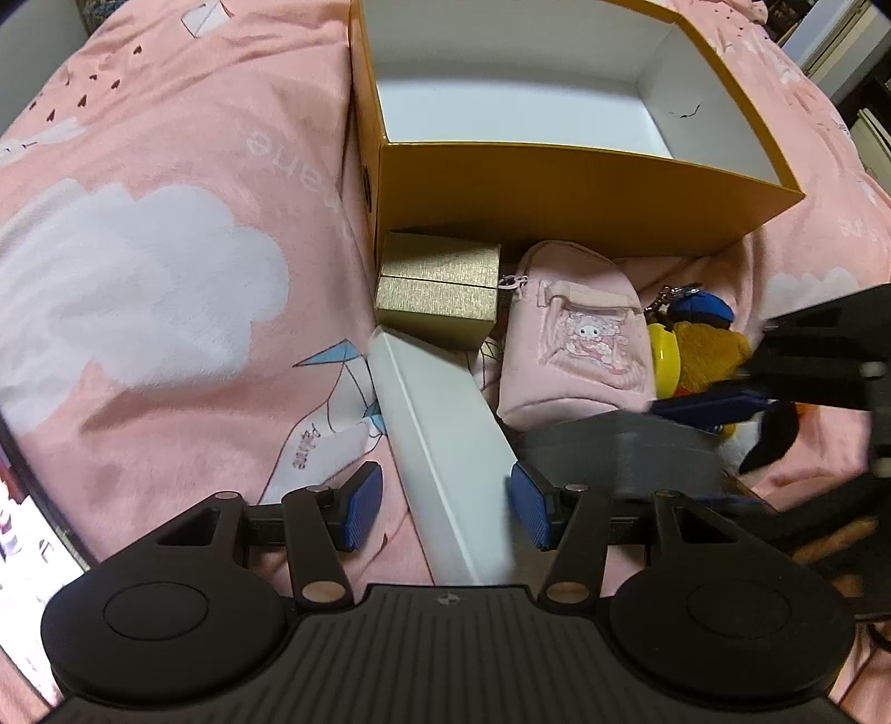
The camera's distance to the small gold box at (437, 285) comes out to 0.200 m.
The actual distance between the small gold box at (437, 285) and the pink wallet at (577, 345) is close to 0.079 m.
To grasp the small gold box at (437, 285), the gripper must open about 0.058 m.
